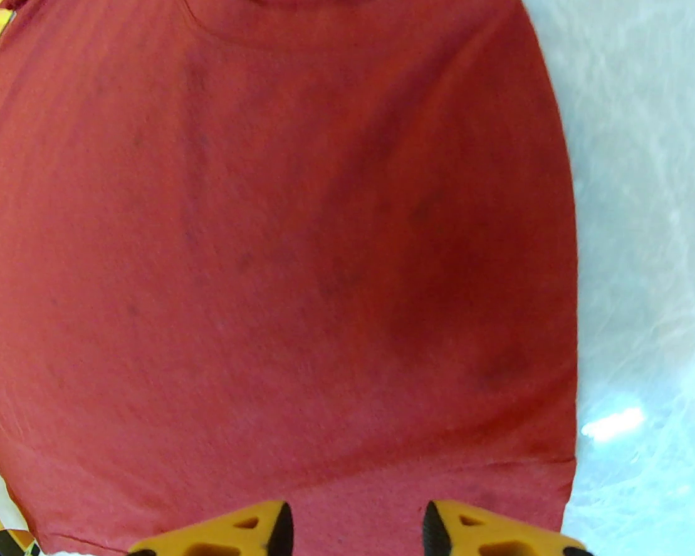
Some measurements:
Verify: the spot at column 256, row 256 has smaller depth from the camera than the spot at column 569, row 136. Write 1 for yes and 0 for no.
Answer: 0
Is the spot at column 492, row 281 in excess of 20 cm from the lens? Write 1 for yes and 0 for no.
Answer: 0
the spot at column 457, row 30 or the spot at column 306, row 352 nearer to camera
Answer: Measured from the camera, the closer of the spot at column 457, row 30 and the spot at column 306, row 352 is the spot at column 457, row 30.
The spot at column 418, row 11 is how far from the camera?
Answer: From the viewpoint of this photo, the spot at column 418, row 11 is 12.0 cm away.
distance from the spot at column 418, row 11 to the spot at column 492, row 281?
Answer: The distance of the spot at column 418, row 11 from the spot at column 492, row 281 is about 9.4 cm.
